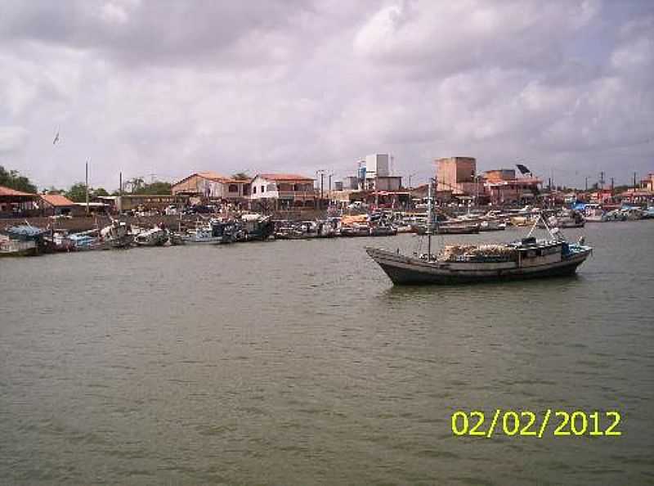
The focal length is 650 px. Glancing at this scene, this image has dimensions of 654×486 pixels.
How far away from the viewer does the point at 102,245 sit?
59062 millimetres

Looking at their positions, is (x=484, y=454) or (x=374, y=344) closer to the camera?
(x=484, y=454)

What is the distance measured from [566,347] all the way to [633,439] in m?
6.30

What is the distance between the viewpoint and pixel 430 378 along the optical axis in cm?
1430

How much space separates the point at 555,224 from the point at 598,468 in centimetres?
7118

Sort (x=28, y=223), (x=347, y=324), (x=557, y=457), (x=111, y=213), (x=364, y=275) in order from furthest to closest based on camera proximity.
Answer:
1. (x=111, y=213)
2. (x=28, y=223)
3. (x=364, y=275)
4. (x=347, y=324)
5. (x=557, y=457)

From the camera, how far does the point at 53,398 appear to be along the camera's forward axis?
1391cm

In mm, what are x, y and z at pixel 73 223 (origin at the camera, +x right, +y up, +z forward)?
(-26246, 1993, 67562)

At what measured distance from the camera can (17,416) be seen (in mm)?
12750

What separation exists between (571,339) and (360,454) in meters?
9.63

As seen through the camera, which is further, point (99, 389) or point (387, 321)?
point (387, 321)

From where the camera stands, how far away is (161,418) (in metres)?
12.3

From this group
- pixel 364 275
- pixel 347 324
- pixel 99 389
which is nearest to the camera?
pixel 99 389

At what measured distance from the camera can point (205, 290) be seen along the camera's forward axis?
30625 mm

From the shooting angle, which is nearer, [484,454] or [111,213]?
[484,454]

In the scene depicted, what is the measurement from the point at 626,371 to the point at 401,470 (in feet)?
23.3

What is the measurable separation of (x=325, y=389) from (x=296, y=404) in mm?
1100

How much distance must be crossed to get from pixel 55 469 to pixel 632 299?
21146 millimetres

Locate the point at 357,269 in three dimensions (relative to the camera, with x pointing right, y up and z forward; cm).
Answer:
(182, -158, 3869)

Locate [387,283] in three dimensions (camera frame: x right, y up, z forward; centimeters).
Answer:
(288, -194, 3119)

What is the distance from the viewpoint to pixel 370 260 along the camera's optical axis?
146 ft

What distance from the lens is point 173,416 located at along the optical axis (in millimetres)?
12414

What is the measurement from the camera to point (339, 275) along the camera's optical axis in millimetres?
35844
